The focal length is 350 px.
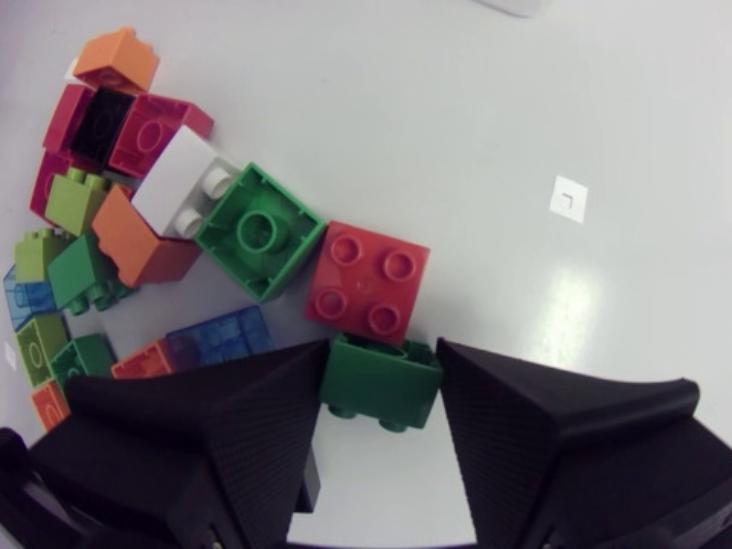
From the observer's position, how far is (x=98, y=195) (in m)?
0.102

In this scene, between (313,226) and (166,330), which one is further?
(166,330)

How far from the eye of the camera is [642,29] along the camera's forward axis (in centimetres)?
10.7

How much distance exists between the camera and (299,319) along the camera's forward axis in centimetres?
12.4

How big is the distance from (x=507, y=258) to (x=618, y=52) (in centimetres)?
12.6

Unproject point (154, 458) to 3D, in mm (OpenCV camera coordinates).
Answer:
(-35, 30, 43)

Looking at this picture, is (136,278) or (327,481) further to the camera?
(327,481)

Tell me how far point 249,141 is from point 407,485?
0.501 feet

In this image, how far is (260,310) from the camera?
119 mm

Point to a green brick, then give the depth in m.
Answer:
[378,382], 0.115 m

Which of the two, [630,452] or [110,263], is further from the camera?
[110,263]

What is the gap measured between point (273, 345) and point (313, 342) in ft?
0.048

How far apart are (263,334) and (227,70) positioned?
0.110 meters

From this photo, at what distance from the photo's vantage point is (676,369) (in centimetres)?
11.5

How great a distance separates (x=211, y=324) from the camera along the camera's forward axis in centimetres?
10.4

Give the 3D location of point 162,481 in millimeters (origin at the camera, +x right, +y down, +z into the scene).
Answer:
(-32, 32, 39)

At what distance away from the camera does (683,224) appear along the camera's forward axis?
0.367 feet

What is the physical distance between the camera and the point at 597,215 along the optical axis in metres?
0.115
